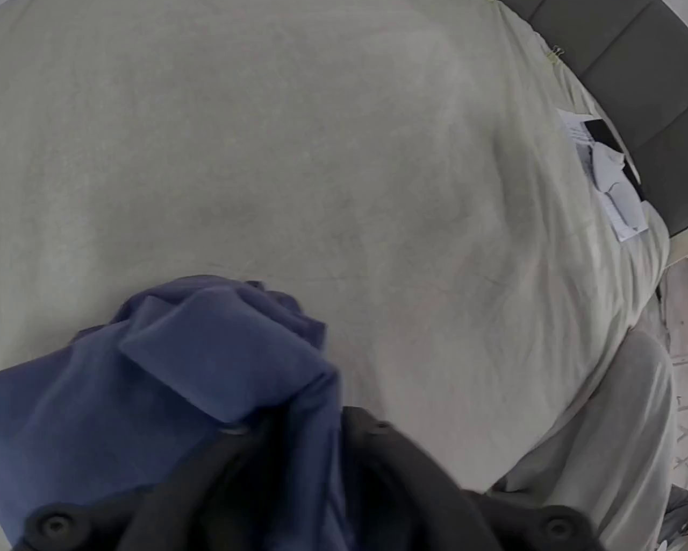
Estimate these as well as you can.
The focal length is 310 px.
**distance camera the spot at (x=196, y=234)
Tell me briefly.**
15.8 cm from the camera.

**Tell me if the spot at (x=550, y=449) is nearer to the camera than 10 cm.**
nope

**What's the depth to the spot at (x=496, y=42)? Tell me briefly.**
I'd estimate 33.8 cm.

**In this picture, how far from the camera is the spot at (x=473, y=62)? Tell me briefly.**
The camera is 29.7 cm from the spot at (x=473, y=62).

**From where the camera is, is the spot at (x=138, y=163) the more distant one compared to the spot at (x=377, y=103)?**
nope

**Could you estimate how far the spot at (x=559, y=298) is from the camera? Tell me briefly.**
The depth is 22.7 cm.

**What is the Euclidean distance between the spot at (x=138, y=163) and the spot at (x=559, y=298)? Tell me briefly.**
34.1 cm or so.

